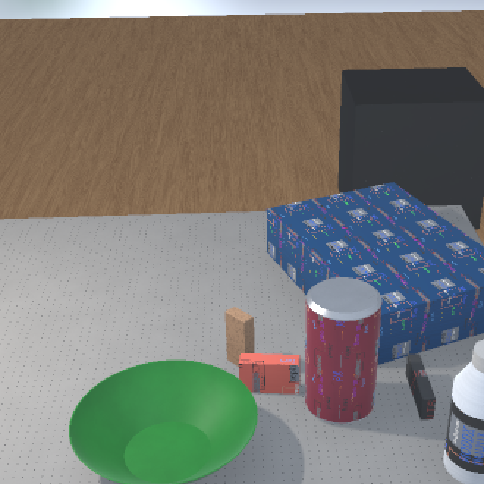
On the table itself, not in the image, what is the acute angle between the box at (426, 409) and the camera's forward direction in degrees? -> 1°
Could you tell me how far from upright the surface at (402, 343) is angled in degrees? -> 0°
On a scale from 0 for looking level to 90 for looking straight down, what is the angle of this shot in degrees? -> 29°
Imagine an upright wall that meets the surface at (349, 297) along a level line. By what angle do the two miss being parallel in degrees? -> 90°
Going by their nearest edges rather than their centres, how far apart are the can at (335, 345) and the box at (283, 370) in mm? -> 7 millimetres
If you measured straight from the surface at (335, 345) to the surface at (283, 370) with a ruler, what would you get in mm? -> 89 millimetres
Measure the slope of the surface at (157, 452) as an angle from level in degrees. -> 0°
